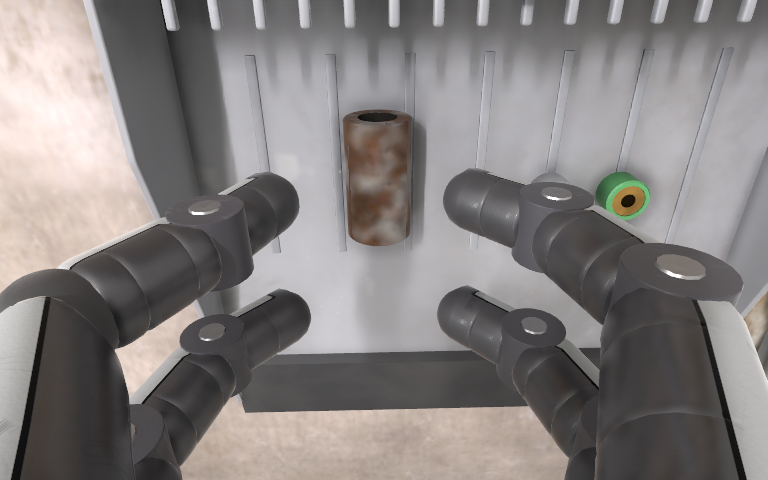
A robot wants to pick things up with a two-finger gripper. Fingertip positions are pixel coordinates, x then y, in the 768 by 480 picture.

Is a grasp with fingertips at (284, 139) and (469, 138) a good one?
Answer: Yes

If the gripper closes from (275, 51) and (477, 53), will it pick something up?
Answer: No

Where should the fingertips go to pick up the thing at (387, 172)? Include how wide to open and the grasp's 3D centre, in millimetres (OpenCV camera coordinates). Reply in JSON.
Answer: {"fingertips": [[319, 170], [435, 169]], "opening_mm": 47, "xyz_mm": [-3, -28, 195]}

